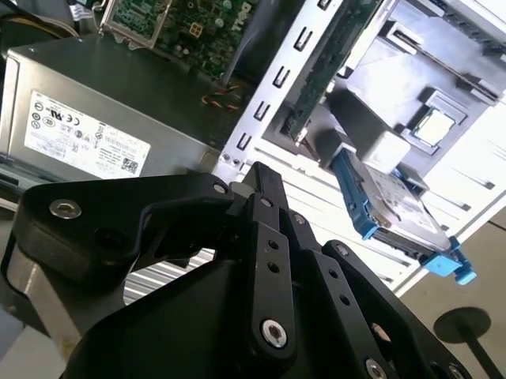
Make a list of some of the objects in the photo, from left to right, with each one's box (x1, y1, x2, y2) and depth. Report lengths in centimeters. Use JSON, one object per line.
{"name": "metal power supply", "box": [0, 36, 240, 187], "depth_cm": 19.9}
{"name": "green circuit board", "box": [112, 0, 259, 78], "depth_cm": 30.4}
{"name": "green circuit board", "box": [284, 0, 386, 139], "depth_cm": 26.4}
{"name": "black round stand", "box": [434, 307, 504, 379], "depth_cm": 183.9}

